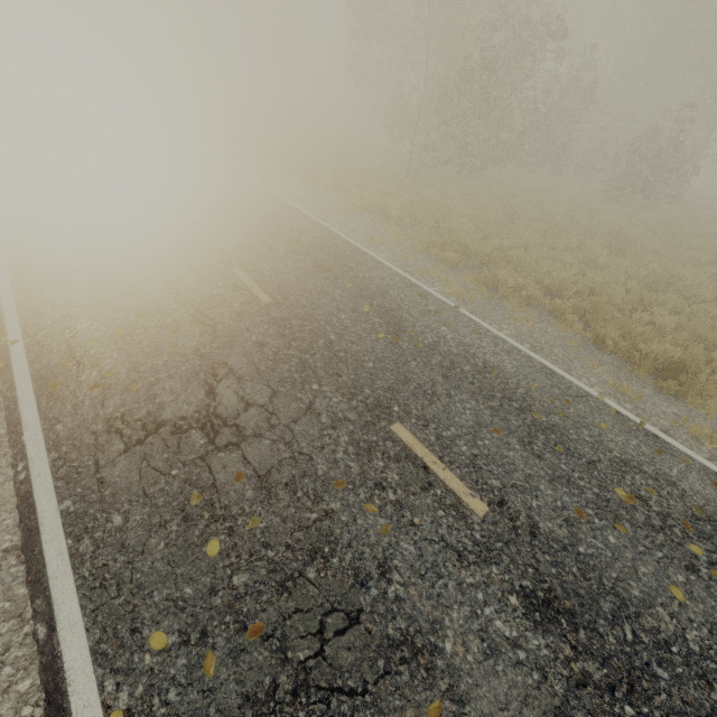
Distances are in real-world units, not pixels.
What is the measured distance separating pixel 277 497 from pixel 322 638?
1.33 m

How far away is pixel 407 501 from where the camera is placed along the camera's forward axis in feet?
13.1

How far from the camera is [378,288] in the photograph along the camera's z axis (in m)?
7.88

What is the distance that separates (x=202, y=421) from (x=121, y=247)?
5.40m

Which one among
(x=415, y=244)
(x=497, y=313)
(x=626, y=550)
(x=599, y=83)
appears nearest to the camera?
(x=626, y=550)

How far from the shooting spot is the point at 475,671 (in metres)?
2.94

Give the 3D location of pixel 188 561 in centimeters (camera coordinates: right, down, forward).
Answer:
(-157, 188, 331)

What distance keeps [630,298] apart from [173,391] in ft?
35.9

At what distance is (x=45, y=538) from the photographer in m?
3.34

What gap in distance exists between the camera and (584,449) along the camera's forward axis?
504 cm

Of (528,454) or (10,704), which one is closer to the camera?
(10,704)

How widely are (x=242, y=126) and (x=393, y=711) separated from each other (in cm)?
2499

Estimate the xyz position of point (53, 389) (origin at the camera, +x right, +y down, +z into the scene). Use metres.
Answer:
(-3.93, 0.40, 4.62)

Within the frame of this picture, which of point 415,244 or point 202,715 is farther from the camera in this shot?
point 415,244

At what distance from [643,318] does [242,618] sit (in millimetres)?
10249

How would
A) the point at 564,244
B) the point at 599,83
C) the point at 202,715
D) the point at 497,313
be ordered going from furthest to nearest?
the point at 599,83 > the point at 564,244 > the point at 497,313 > the point at 202,715

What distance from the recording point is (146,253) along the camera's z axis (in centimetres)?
752

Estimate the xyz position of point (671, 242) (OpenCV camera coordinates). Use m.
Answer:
(12.17, -4.51, 13.93)

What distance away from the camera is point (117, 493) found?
3.71 meters

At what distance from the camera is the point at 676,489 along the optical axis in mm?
4758

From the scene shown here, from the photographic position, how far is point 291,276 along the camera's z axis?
301 inches

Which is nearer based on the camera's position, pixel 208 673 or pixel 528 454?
pixel 208 673
